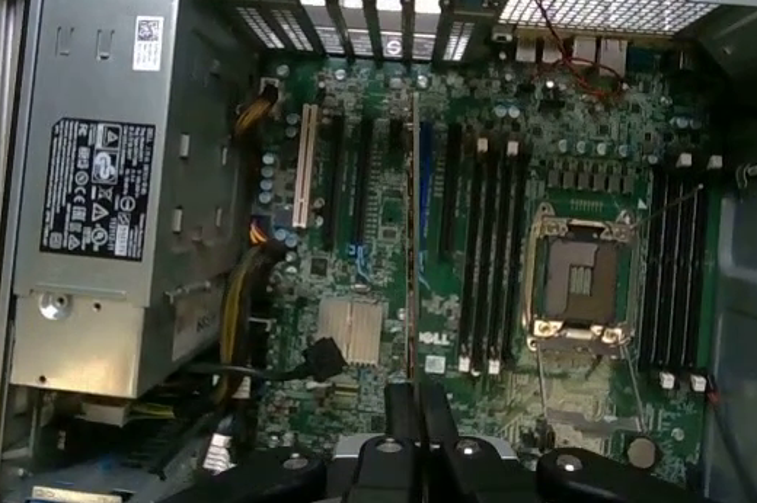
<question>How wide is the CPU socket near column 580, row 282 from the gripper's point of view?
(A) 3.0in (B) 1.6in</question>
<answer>(A) 3.0in</answer>
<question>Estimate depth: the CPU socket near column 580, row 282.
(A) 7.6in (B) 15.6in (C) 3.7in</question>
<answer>(B) 15.6in</answer>
